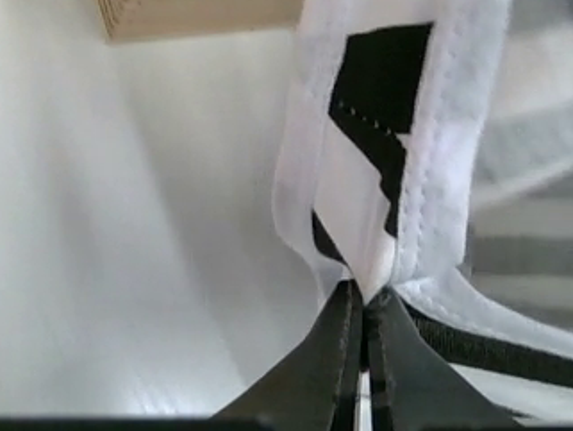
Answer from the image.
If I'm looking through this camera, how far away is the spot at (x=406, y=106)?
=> 4.9 inches
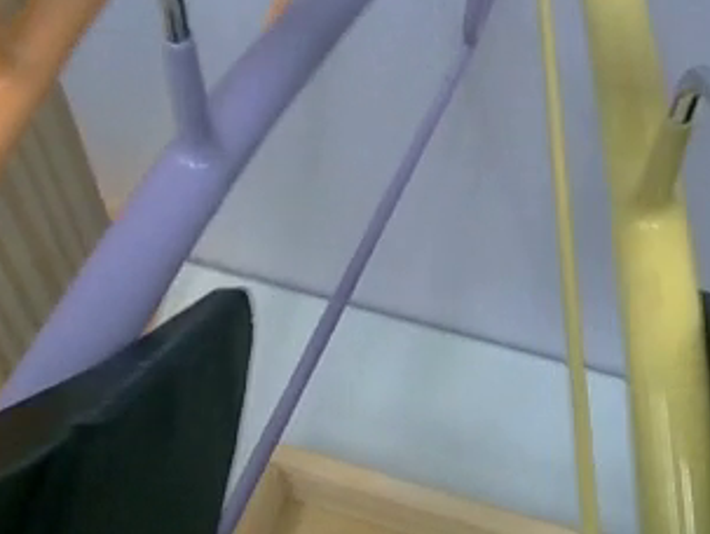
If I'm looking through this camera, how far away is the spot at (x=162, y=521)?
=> 4.5 inches
